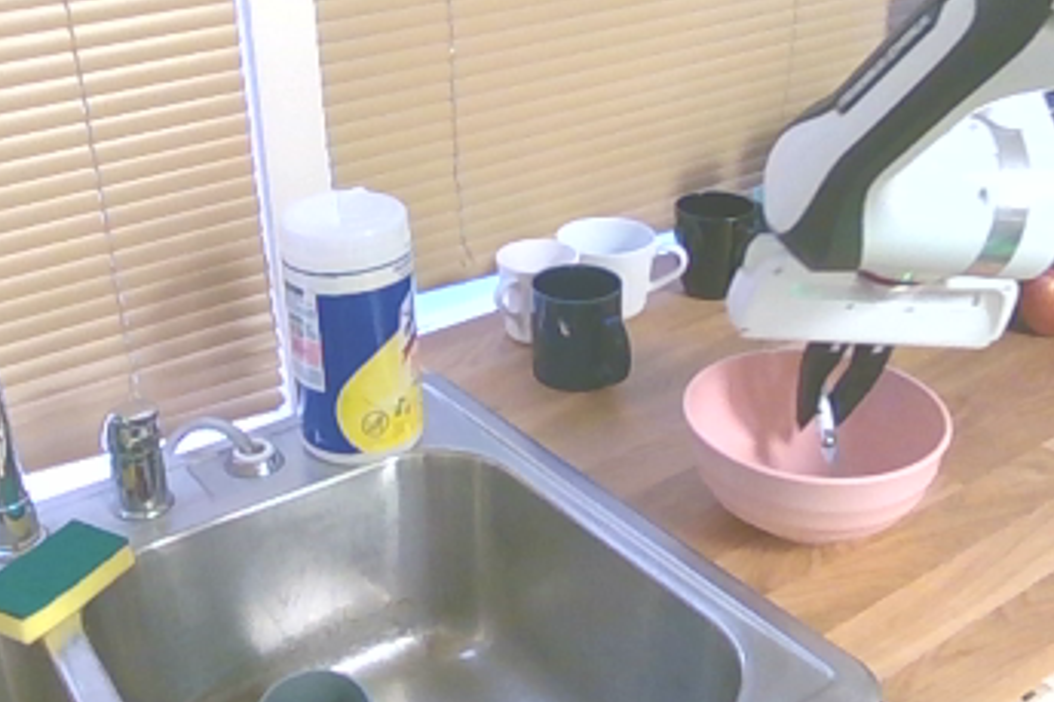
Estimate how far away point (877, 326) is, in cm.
87.3
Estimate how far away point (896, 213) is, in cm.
67.5
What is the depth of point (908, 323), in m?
0.872
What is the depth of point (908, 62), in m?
0.604
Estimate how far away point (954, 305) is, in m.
0.863
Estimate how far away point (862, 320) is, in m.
0.870
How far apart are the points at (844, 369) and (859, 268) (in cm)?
22.2
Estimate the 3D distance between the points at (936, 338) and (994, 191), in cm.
23.2
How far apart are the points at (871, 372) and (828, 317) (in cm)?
7.6
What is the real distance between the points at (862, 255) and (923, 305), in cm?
20.1
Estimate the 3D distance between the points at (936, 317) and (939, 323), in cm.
0.7
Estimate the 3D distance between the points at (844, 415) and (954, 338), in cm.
10.3
